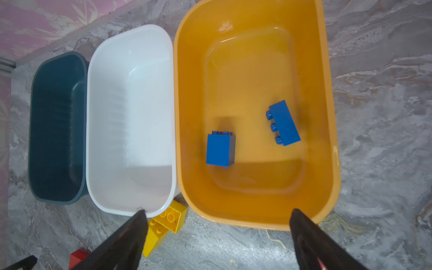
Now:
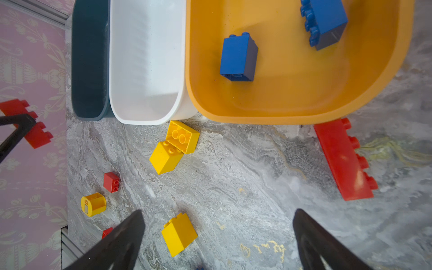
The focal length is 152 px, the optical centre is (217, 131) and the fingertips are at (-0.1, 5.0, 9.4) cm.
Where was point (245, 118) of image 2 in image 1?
[232, 221]
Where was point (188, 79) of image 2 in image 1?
[180, 176]
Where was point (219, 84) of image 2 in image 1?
[205, 169]
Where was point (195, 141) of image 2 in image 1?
[184, 216]
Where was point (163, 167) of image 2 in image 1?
[151, 249]
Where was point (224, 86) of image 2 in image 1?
[208, 168]
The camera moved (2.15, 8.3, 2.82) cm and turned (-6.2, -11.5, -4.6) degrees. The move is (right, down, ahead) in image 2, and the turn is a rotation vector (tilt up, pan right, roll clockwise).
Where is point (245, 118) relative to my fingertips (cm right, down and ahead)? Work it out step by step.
Same point in image 1: (232, 221)
Lens distortion: small
Without the rotation = (232, 221) rotated by (6.2, 11.5, 4.6) degrees = (255, 205)
Shift in y = 205 - 118 = 87 px
Pixels from centre = 205 - 131 = 74 px
Depth = (focal length * move down - pixels from centre * move ahead) / shift = (152 * 8.3 - 74 * 2.82) / 87 = (1261.6 - 208.68) / 87 = 1052.92 / 87 = 12.1 cm
Right of the camera = (x - centre x) * depth / focal length = (245 - 217) * 12.1 / 152 = 2.2 cm
Down from the camera = (y - centre y) * depth / focal length = (118 - 131) * 12.1 / 152 = -1.0 cm
Offset = (right, down, depth) - fingertips = (2.2, -1.0, 12.1) - (-0.1, 5.0, 9.4) = (2.3, -6.0, 2.7) cm
Is that point where the fingertips would close? no
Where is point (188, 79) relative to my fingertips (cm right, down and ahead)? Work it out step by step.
Same point in image 1: (180, 176)
Lens distortion: small, but non-square pixels can throw off triangulation
Depth: about 16.2 cm
Right of the camera: about -3.1 cm
Down from the camera: about -5.1 cm
Offset = (right, down, depth) - fingertips = (-3.1, -5.1, 16.2) - (-0.1, 5.0, 9.4) = (-3.0, -10.1, 6.8) cm
Is that point where the fingertips would close? no
